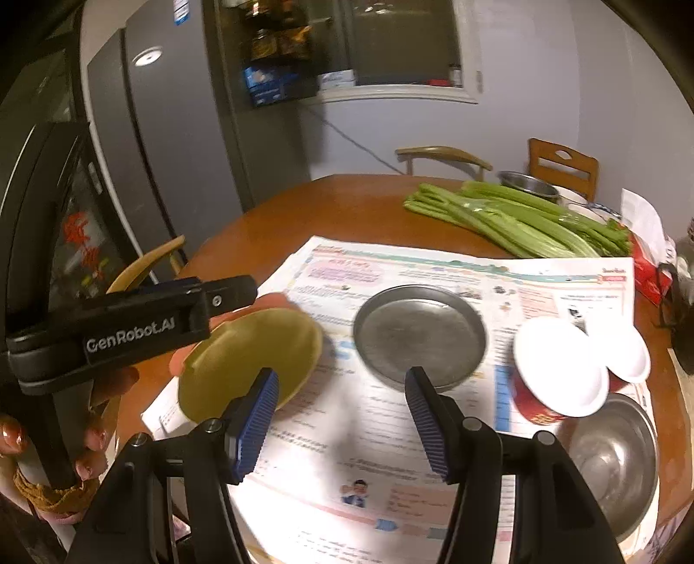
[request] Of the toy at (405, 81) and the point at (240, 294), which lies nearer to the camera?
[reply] Toy not visible
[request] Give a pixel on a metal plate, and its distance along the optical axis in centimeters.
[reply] (419, 336), 27.4 cm
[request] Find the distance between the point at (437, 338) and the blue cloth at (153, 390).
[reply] Not in the image
